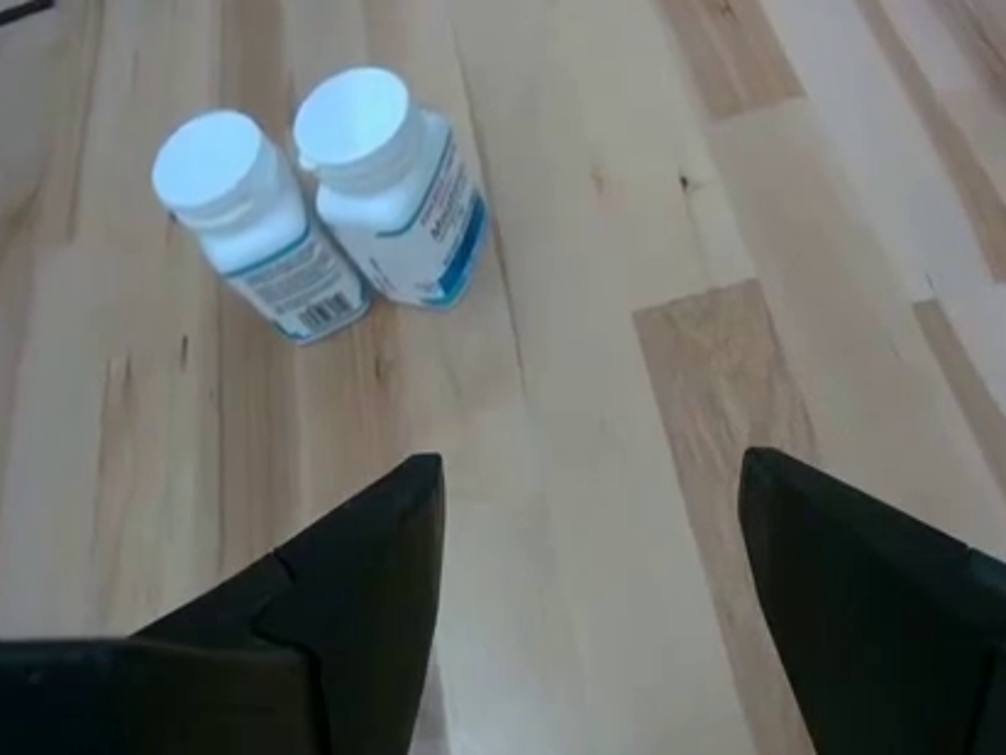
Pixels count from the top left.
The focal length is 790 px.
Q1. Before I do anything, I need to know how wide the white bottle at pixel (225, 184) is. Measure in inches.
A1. 1.5 inches.

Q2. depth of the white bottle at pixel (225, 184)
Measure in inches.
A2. 9.7 inches.

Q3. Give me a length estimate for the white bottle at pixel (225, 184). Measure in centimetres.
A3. 9.0 centimetres.

